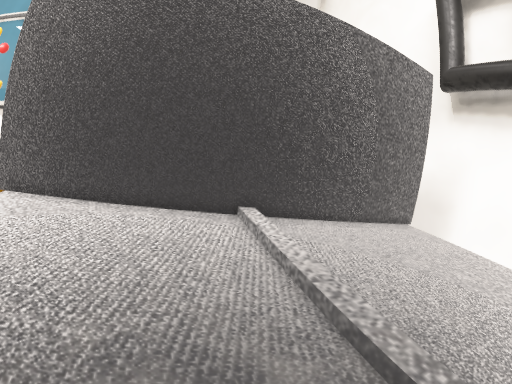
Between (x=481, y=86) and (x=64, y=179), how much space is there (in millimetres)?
1437

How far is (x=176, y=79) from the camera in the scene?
480 millimetres

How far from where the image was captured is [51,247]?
25.5 cm

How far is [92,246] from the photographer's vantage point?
11.51 inches

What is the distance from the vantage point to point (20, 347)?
10.6 cm

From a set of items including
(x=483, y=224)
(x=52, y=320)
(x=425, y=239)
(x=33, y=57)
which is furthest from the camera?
(x=483, y=224)

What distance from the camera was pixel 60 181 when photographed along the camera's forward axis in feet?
1.450

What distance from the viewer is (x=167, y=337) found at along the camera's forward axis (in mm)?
176

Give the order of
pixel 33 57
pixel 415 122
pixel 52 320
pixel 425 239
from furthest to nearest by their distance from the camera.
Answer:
pixel 415 122 → pixel 425 239 → pixel 33 57 → pixel 52 320

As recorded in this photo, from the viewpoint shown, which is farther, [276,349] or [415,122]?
[415,122]

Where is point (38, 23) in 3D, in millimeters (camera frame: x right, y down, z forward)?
(-486, -376, 340)

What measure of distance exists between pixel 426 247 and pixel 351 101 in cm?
42.2

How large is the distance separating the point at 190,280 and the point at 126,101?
0.388 m

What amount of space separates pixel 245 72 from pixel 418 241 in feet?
1.981

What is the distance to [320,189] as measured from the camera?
640mm

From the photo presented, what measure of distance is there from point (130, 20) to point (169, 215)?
427 mm

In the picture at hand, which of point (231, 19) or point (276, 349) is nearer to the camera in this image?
point (276, 349)

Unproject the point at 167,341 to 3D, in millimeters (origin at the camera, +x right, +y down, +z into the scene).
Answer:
(-70, 118, 172)

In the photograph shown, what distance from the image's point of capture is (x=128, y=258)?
0.289m

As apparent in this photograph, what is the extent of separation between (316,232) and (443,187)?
96.1cm

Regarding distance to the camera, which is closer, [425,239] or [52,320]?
[52,320]

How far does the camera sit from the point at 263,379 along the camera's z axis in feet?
0.494

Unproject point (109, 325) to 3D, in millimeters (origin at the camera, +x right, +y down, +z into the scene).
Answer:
(-120, 110, 169)
